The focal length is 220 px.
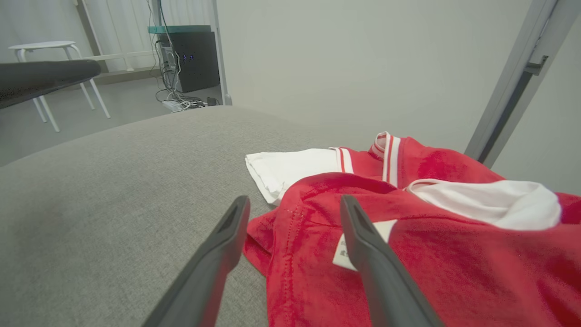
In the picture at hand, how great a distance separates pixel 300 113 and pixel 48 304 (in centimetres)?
77.1

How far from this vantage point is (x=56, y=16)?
158.4cm

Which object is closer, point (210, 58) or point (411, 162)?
point (411, 162)

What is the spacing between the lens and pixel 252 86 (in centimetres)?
91.7

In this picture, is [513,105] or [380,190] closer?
[380,190]

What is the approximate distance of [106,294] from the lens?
5.77 inches

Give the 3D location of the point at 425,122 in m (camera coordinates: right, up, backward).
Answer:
(0.339, 0.150, -0.558)

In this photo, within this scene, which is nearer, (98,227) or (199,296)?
(199,296)

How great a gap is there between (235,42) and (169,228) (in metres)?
0.91

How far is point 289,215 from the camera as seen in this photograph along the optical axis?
14.3 centimetres

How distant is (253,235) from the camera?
16.2 centimetres

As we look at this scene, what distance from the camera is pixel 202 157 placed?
28.9cm

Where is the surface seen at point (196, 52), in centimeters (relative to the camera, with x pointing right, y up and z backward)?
(-75.4, 104.0, -177.2)

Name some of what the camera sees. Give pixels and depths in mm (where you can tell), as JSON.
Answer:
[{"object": "white side table", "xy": [45, 45]}, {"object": "garment", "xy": [408, 236], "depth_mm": 109}]

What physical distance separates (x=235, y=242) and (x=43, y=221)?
0.24 meters

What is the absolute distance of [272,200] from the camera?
0.21 m

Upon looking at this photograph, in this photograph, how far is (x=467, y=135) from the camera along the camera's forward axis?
1.673 ft

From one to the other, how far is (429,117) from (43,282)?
695 millimetres
